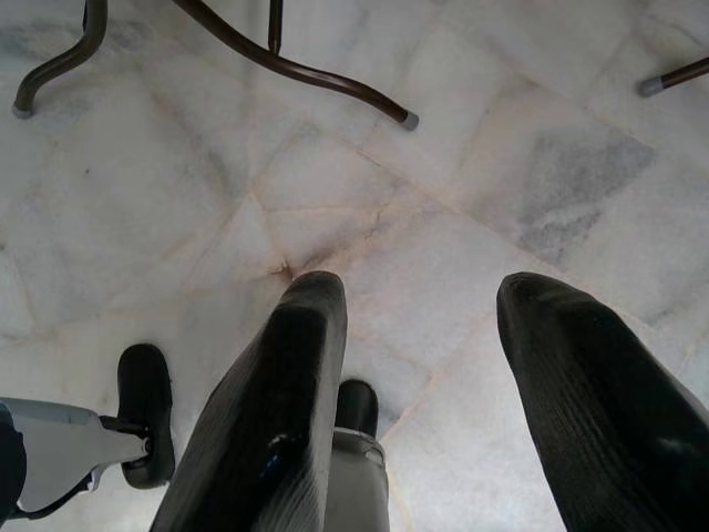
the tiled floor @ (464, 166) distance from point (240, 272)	389 mm
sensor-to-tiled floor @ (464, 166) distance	704 mm
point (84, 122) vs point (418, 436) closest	point (418, 436)
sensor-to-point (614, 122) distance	712 mm
